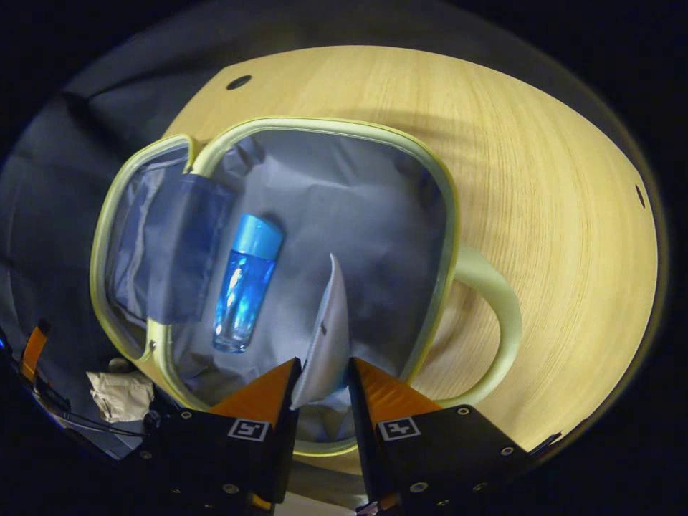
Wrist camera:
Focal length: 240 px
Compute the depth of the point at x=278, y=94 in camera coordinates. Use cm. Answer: 23.9
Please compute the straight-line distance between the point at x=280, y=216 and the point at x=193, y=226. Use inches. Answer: 3.4
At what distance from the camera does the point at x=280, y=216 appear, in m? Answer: 0.211
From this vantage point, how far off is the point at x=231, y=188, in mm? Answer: 211
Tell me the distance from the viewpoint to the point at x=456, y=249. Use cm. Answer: 12.4
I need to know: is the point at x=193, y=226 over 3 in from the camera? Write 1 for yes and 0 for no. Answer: 1
